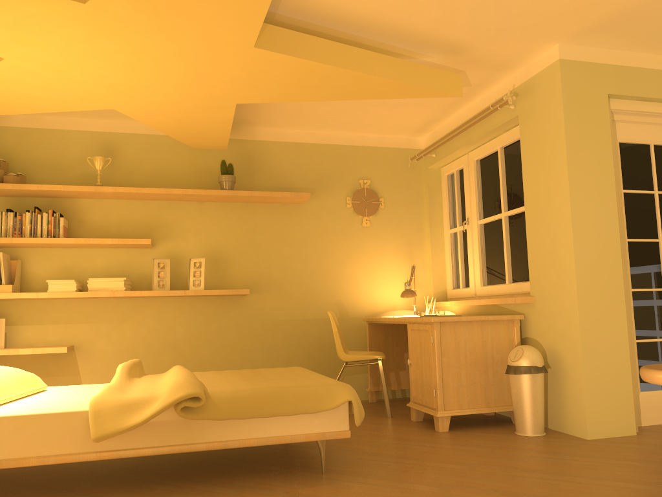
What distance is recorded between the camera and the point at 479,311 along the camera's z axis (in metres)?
4.48

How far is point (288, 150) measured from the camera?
5.12 meters

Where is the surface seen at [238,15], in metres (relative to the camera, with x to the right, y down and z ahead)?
(-0.43, -1.08, 2.67)

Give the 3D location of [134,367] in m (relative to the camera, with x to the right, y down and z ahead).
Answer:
(-1.14, 0.69, 3.34)

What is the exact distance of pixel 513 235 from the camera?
431 cm

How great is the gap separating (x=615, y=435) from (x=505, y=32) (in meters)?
2.46

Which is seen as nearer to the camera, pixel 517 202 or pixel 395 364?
pixel 517 202

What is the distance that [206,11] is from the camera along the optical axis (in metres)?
2.62

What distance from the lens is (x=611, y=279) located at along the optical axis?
3481 mm

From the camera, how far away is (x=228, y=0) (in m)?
2.54

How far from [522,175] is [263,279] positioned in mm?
2270

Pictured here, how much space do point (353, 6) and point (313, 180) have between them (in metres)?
2.20

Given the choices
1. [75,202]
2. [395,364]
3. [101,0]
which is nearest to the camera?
[101,0]

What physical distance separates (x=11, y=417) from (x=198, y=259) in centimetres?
233

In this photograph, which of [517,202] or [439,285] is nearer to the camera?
[517,202]

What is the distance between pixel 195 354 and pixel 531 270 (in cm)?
270

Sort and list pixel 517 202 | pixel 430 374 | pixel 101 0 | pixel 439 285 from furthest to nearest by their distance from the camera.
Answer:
pixel 439 285, pixel 517 202, pixel 430 374, pixel 101 0

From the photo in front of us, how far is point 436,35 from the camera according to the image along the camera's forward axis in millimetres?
3432

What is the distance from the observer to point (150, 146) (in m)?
4.80

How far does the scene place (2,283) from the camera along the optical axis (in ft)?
13.6

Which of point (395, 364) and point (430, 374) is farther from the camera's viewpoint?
point (395, 364)

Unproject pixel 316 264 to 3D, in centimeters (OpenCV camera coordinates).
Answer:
(-13, 14, 507)

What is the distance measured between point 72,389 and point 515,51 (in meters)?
3.36
